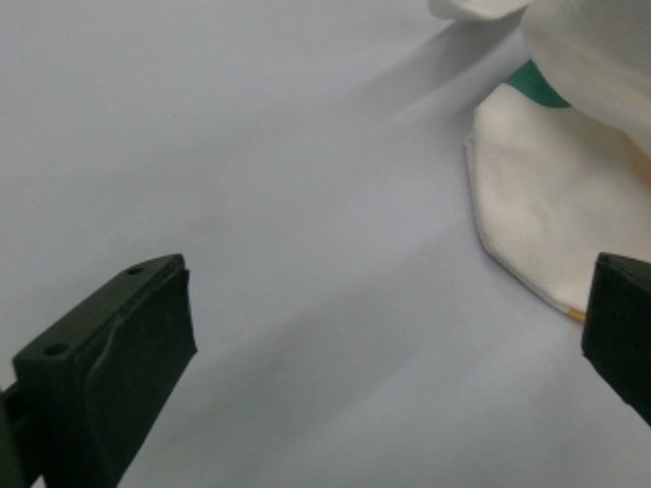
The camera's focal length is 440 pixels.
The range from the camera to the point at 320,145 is 6.8 inches.
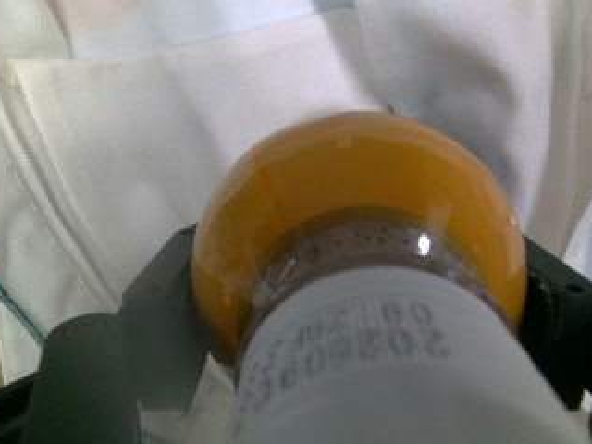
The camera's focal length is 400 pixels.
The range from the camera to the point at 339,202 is 2.8 inches.
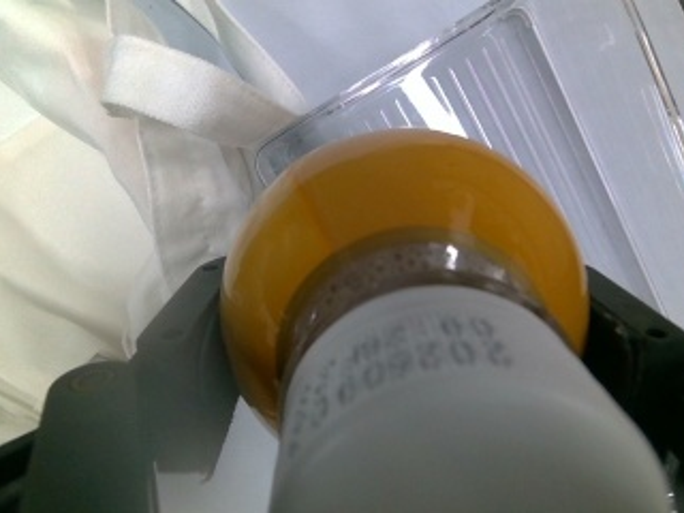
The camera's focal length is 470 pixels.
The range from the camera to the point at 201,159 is 8.1 inches.
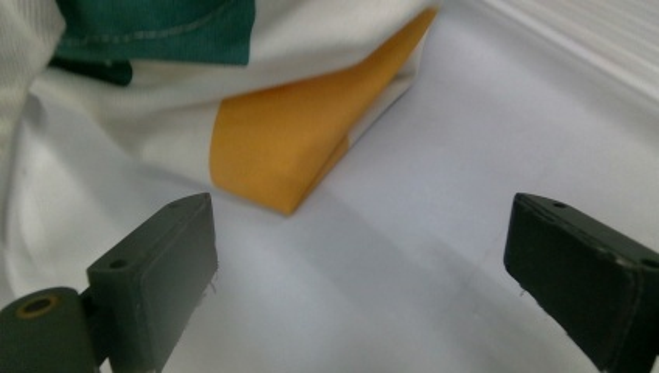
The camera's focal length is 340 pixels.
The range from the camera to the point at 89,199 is 6.7 inches.
